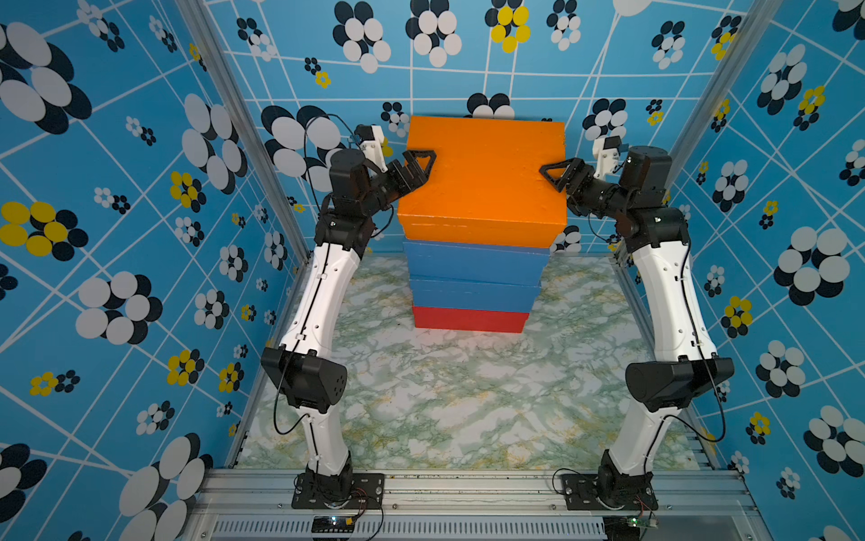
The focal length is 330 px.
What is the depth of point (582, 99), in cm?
85.7
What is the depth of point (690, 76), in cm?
81.1
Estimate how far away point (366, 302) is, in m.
1.100
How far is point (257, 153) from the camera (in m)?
0.942
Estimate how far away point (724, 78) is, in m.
0.781
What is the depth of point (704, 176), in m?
0.880
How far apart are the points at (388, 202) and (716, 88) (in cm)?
84.0
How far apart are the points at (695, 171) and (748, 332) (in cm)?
44.7
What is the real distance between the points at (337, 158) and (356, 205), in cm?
7.9
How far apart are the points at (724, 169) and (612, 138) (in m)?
0.411
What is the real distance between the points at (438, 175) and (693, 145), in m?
0.740
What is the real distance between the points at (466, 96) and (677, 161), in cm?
62.8
